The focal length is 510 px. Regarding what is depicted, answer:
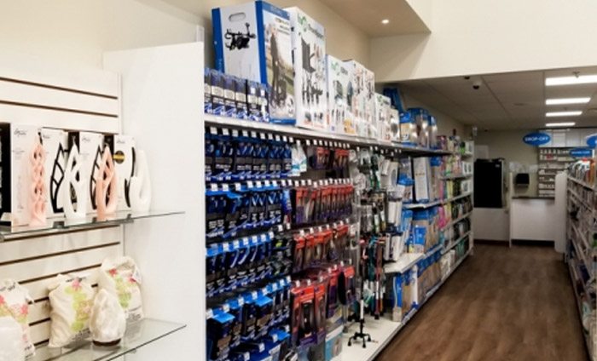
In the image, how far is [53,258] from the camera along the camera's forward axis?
6.66 ft

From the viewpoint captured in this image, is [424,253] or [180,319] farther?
[424,253]

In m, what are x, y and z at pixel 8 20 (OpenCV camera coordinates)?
(-1.08, -0.60, 1.89)

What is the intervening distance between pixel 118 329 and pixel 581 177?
6387 millimetres

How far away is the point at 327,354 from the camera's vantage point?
3.78 meters

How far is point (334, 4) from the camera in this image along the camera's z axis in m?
4.71

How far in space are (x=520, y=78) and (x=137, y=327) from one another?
5.67m

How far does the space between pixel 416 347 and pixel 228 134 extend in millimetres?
3310

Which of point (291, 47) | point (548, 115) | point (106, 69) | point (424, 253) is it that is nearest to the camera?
point (106, 69)

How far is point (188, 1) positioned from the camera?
282 cm

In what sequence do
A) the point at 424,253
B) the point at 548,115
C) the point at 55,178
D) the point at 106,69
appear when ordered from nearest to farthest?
the point at 55,178
the point at 106,69
the point at 424,253
the point at 548,115

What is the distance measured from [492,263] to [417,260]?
14.9 ft

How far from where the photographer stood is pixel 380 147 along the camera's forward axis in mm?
5355

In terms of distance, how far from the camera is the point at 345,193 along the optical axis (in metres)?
3.96

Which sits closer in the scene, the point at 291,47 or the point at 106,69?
the point at 106,69

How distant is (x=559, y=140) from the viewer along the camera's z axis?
13898 millimetres

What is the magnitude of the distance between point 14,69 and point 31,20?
0.25 metres

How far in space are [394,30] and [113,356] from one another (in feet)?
16.0

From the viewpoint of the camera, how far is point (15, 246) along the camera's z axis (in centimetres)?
188

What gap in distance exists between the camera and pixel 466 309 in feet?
20.5

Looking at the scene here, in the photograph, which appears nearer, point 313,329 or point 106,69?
point 106,69

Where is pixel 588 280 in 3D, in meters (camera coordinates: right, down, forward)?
(2.94, 1.02, 5.13)

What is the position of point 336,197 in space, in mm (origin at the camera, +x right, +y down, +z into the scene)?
(286, 125, 3805)
